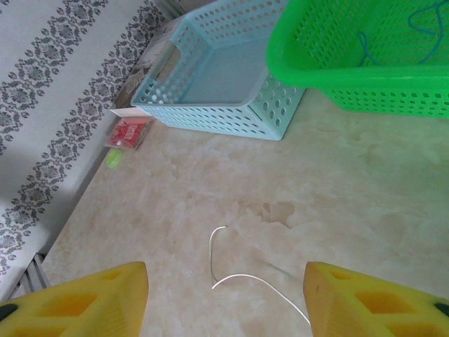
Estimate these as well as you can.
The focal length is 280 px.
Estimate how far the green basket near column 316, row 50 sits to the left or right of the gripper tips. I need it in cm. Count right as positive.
+9.7
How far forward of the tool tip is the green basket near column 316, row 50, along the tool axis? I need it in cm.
24.6
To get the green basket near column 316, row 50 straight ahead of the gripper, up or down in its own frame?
up
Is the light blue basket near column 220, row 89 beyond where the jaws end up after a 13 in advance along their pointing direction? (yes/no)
Yes.
